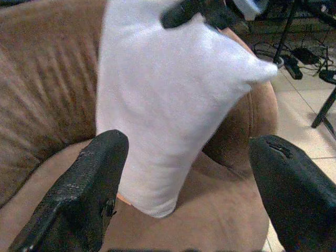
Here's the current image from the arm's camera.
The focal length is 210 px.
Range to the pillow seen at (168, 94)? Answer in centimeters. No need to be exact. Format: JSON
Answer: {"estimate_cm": 29}
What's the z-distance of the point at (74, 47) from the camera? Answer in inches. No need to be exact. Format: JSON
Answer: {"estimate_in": 22}
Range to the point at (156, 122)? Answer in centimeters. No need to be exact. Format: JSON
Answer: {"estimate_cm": 32}
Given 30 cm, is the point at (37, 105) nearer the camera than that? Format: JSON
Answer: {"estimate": false}
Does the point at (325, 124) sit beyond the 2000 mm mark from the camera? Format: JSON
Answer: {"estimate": false}
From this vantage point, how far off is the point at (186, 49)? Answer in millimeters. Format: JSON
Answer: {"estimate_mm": 252}
